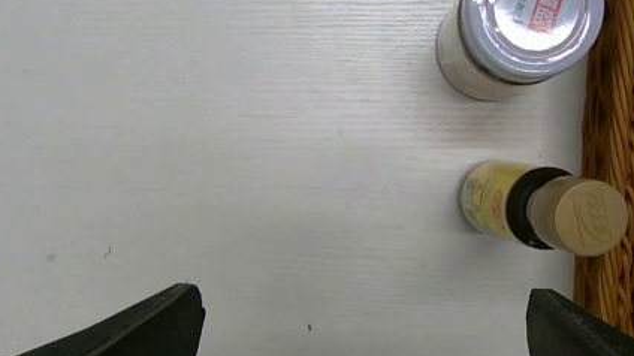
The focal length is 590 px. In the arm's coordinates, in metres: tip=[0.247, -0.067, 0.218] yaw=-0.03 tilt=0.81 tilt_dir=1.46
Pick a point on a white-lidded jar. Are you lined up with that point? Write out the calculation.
White-lidded jar: at (524, 20)
Where the gripper would land if lowered straight down: (347, 236)
Error right in the image ≈ 0.075 m
Error up in the image ≈ 0.102 m
Image right, in the arm's axes = (cos(yaw), sin(yaw)) = (cos(-0.03), sin(-0.03)) = (1.000, -0.030)
Image up, in the arm's axes = (-sin(yaw), cos(yaw)) = (0.030, 1.000)
Move = error right × image right + error up × image up = 0.075 × (1.000, -0.030) + 0.102 × (0.030, 1.000) = (0.078, 0.100) m
Goal = tip + move = (0.247, -0.067) + (0.078, 0.100) = (0.325, 0.033) m
Distance to move = √(0.078² + 0.100²) = 0.127 m
Lined up (within 0.02 m)? 0.127 ≥ 0.02, so no
